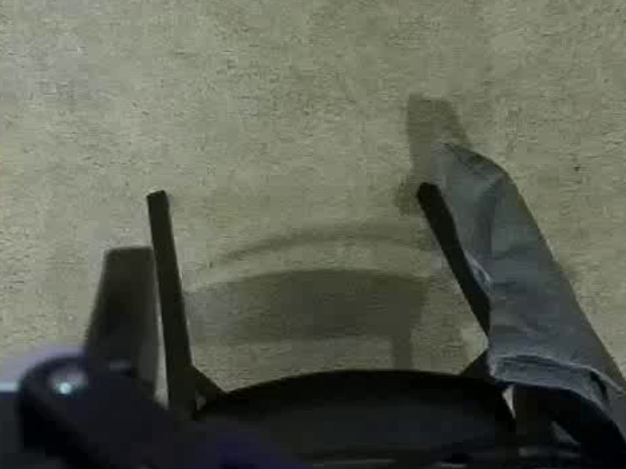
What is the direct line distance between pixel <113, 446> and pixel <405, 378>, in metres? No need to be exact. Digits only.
1.00
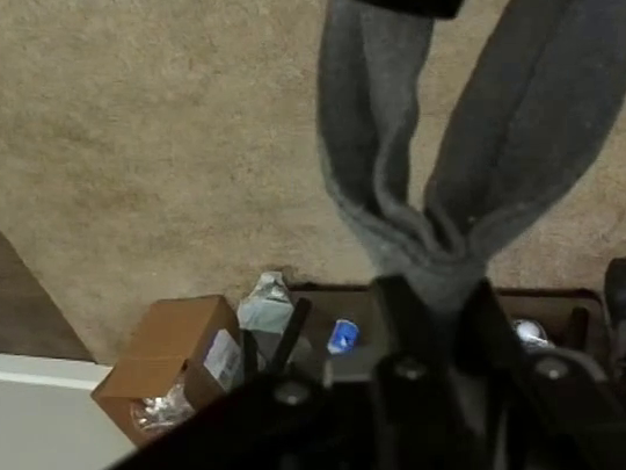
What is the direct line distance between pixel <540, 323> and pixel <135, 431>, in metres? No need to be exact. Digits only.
0.90
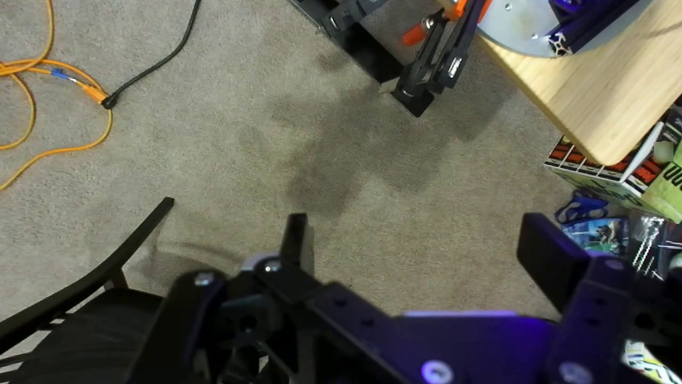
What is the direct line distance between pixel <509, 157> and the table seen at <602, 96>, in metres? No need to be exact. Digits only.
0.92
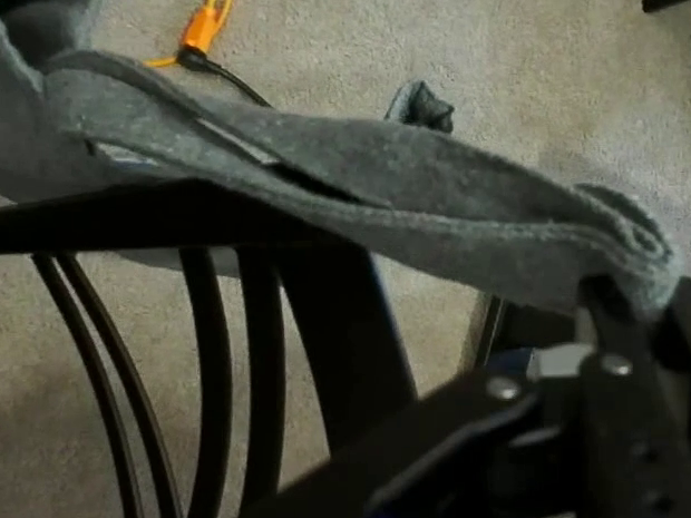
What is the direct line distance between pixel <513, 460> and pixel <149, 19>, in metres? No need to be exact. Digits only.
1.03
